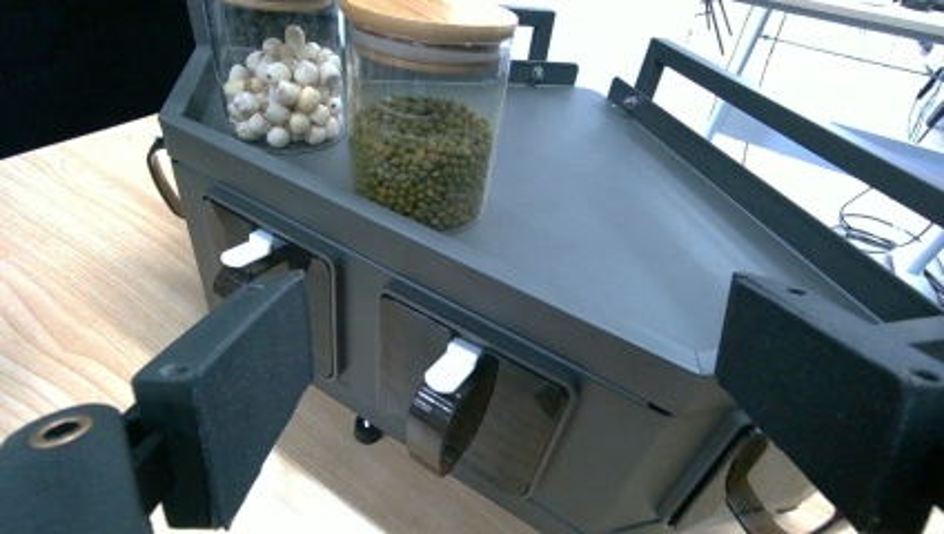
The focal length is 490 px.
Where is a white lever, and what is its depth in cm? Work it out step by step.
Position in the image: (455, 368)
Edge pixels: (433, 391), (471, 344)
Apparent size = sqrt((471 - 433)**2 + (391 - 344)**2) = 60 px
Actual size ~ 2.2 cm
Distance from the camera = focal length * actual size / apparent size = 490 * 2.2 / 60 = 18.0 cm
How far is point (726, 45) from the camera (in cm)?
312.4
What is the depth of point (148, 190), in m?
0.43
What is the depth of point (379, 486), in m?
0.26
